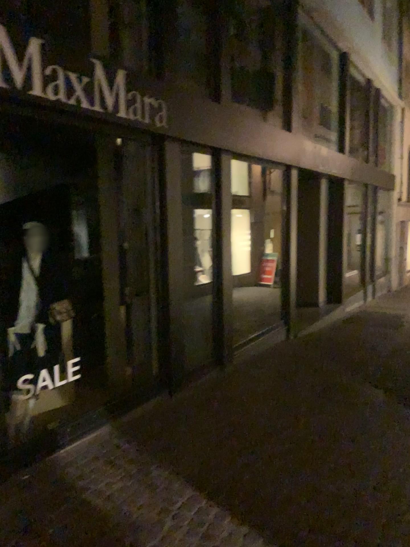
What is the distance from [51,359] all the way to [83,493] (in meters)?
1.53

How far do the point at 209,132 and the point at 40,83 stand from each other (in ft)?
6.67

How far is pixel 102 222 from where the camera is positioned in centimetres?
466

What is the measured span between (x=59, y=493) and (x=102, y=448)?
59 centimetres

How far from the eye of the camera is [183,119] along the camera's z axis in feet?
14.1

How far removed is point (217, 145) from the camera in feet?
15.6

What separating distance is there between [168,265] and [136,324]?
738 mm

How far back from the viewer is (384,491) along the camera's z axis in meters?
2.87

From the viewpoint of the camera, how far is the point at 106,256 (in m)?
4.65

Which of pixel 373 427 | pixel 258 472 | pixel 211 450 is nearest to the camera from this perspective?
pixel 258 472

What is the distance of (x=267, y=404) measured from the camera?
170 inches

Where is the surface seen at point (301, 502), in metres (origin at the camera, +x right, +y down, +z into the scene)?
(0.58, 1.40, 2.73)

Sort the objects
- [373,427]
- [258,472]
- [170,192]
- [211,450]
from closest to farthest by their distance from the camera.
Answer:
[258,472]
[211,450]
[373,427]
[170,192]

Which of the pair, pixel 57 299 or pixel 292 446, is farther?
pixel 57 299

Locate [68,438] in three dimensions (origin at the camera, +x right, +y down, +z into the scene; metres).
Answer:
(-1.02, 1.28, 3.44)

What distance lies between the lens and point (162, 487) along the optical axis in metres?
2.88

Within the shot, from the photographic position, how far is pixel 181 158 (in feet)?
14.6

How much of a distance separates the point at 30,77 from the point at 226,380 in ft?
11.3

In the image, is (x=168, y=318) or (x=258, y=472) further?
(x=168, y=318)

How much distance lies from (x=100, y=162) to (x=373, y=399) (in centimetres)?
358

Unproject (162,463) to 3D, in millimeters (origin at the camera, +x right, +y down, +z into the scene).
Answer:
(-290, 1361, 3174)

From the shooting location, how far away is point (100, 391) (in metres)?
4.61

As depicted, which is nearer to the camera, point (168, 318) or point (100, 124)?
point (100, 124)
